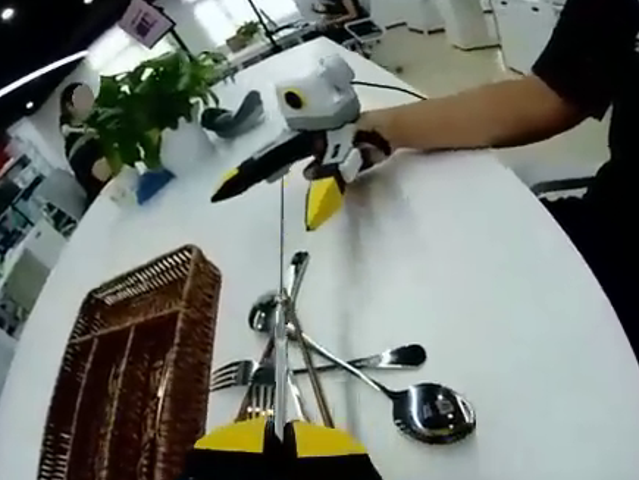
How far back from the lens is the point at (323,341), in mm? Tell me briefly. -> Somewhere near 263 millimeters.
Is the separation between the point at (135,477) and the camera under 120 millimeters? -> No
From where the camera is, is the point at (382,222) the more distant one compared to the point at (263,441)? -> Yes
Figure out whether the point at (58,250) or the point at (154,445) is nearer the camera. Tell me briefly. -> The point at (154,445) is closer to the camera.
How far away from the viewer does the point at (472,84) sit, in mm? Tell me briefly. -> About 2039 millimeters.
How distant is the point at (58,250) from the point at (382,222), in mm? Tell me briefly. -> Close to 3016 millimeters.
